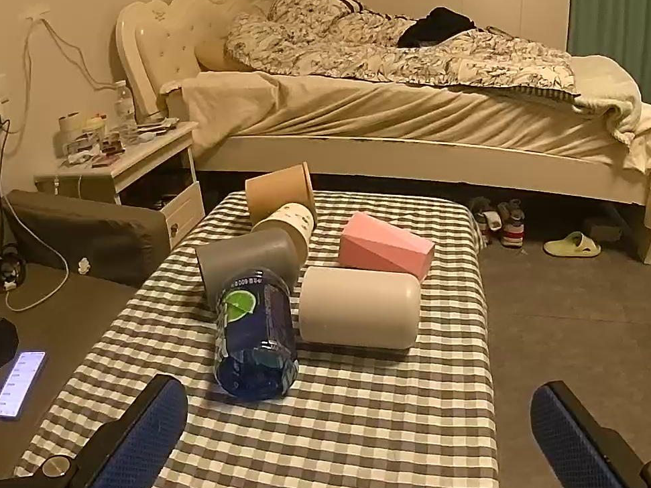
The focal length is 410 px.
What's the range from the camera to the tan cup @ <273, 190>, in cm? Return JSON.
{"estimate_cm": 52.9}
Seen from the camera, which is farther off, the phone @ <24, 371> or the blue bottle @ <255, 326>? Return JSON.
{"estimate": "phone"}
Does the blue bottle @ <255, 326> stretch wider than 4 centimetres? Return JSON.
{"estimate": true}
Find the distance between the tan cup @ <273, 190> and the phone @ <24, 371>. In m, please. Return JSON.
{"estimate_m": 0.584}
